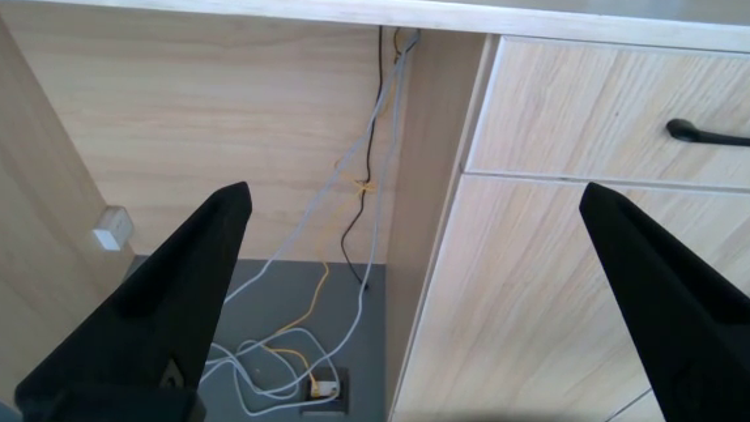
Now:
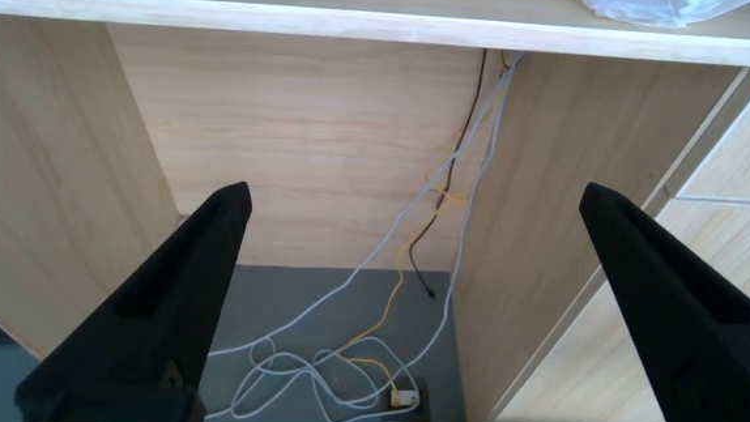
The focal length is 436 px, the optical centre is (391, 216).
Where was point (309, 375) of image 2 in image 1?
[230, 365]
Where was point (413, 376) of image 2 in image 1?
[336, 367]
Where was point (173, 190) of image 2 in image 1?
[96, 179]
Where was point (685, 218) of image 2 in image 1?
[486, 196]
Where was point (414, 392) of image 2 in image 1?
[335, 383]
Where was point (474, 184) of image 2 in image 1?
[395, 175]
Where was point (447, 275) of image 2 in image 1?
[376, 267]
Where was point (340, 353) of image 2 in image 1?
[265, 344]
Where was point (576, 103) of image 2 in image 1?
[434, 86]
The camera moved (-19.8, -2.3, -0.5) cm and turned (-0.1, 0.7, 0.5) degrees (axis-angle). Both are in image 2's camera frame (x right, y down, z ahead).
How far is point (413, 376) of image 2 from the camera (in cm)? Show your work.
Match in image 1: (336, 367)
Lens distortion: small
With the camera's turn undone = (336, 367) rotated by (0.1, -0.7, -0.5) degrees = (332, 367)
Shift in x = 332 - 413 = -81 px
Pixels from centre = 332 - 391 = -59 px
Depth = (focal length * move right - pixels from centre * move ahead) / shift = (436 * (-19.8) - (-59) * (-0.5)) / (-81) = (-8632.8 - 29.5) / (-81) = -8662.3 / (-81) = 106.9 cm
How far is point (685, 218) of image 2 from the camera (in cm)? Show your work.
Match in image 1: (486, 196)
Lens distortion: small
With the camera's turn undone = (486, 196) rotated by (0.1, -0.7, -0.5) degrees = (480, 194)
Shift in x = 480 - 685 = -205 px
Pixels from centre = 480 - 391 = 89 px
Depth = (focal length * move right - pixels from centre * move ahead) / shift = (436 * (-19.8) - 89 * (-0.5)) / (-205) = (-8632.8 - (-44.5)) / (-205) = -8588.3 / (-205) = 41.9 cm
